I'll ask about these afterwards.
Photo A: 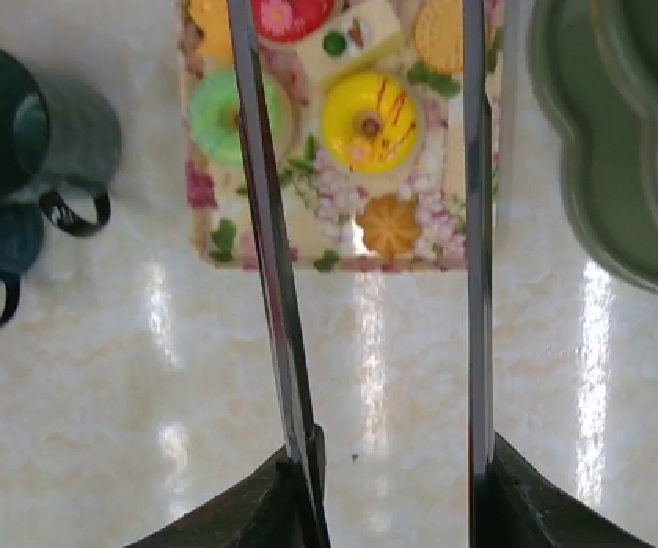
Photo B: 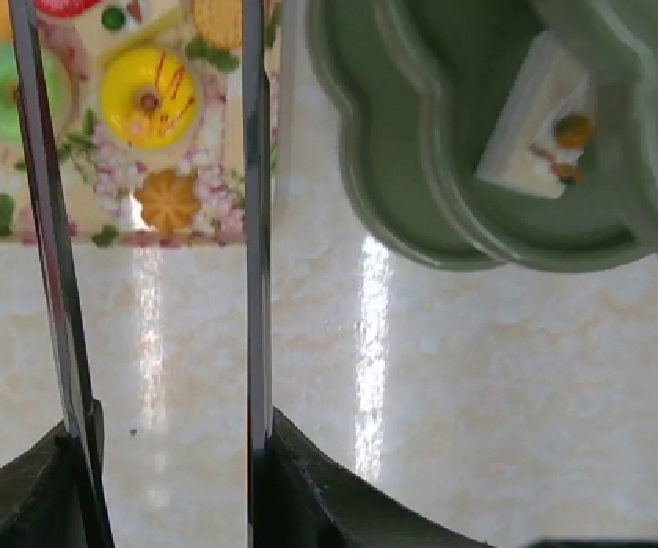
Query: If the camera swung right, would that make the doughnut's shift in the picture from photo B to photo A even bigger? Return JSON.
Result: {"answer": "no"}
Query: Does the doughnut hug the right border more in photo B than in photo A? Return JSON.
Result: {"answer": "no"}
